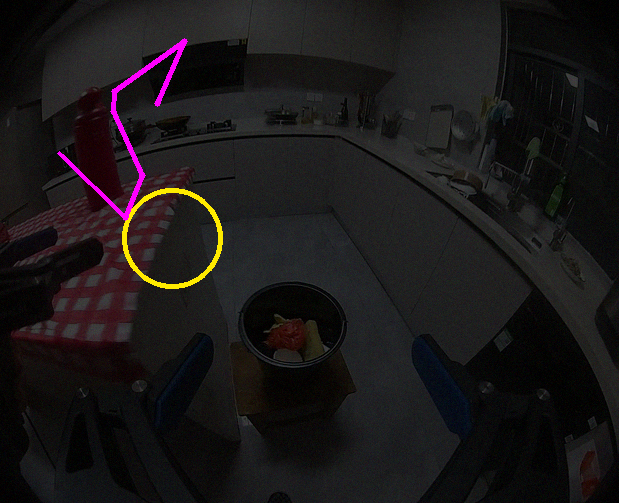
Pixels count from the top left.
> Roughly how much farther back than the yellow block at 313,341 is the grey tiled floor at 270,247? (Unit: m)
1.30m
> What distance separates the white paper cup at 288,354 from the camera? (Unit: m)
0.52m
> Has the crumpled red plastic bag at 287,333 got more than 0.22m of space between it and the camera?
yes
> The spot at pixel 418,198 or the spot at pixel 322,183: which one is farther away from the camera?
the spot at pixel 322,183
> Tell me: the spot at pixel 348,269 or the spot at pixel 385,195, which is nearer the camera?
the spot at pixel 385,195
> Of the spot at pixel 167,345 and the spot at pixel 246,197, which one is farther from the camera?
the spot at pixel 246,197
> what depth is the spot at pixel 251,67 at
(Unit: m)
1.56m
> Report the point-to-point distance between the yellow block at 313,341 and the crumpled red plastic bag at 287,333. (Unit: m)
0.06m
